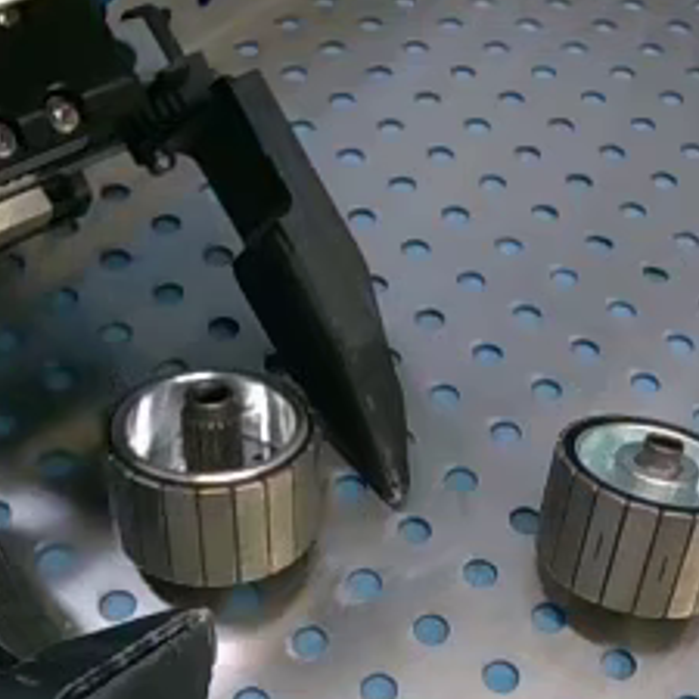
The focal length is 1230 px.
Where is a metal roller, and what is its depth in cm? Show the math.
Pixel: (647, 507)
Edge pixels: (616, 611), (669, 426)
Size in the image = sqrt((669 - 616)**2 + (611 - 426)**2) = 192 px
Real size ~ 3.5 cm
Distance from the camera = focal length * real size / size in the image = 1230 * 3.5 / 192 = 22.4 cm
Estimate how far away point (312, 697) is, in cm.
21.1
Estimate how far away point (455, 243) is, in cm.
28.1
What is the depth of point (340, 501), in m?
0.23
